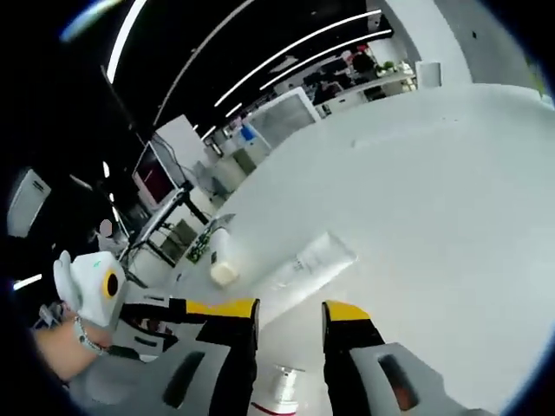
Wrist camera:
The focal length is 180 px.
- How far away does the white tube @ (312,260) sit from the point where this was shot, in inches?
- 7.7in.
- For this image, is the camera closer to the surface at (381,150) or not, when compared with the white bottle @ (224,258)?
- No.
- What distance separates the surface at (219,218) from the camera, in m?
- 0.502m.
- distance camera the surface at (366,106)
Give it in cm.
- 67.8cm.
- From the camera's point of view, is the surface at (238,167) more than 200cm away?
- Yes.
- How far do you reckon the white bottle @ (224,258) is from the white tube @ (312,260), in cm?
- 12.7cm.
